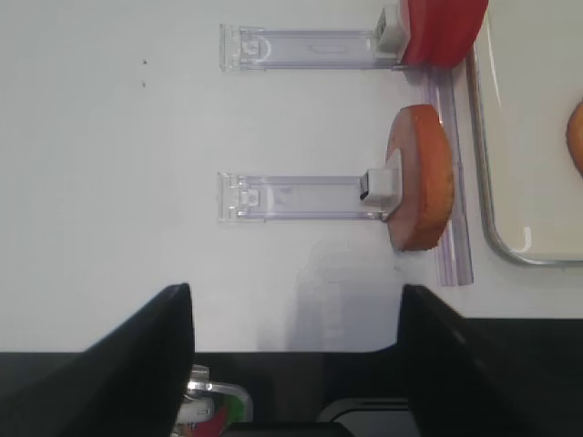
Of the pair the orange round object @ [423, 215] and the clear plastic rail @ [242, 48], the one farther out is the clear plastic rail.
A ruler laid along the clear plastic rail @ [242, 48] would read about 131mm.
